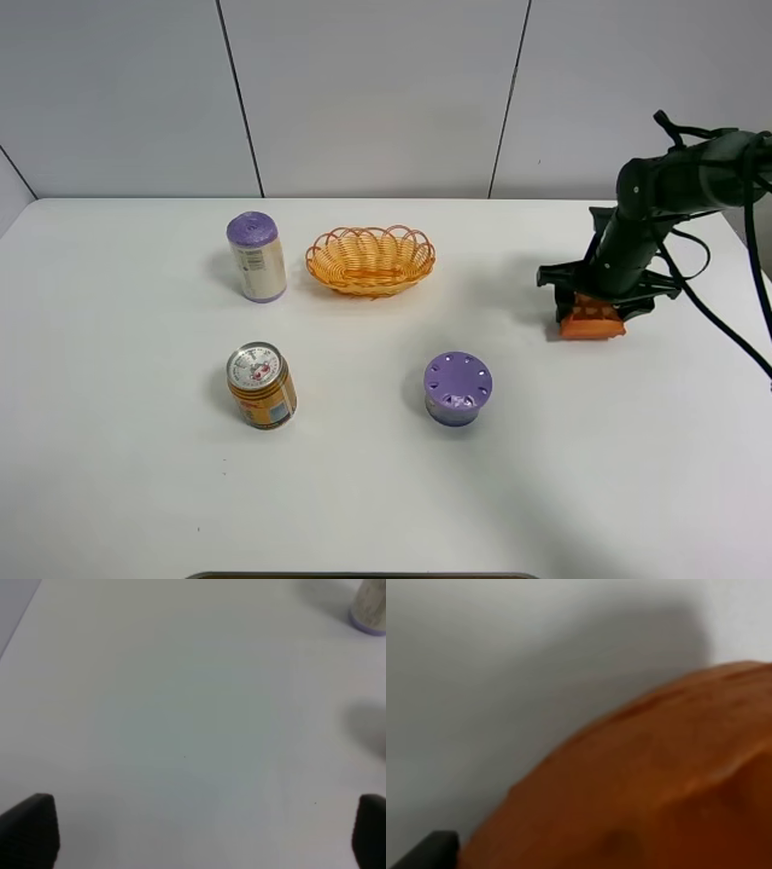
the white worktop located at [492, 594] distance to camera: 9.8 centimetres.
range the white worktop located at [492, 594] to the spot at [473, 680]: 2.0 centimetres.
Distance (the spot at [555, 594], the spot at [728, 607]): 3.8 centimetres.
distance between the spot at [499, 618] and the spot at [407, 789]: 4.7 centimetres.
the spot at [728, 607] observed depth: 9.7 centimetres.
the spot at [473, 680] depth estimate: 10.3 centimetres.
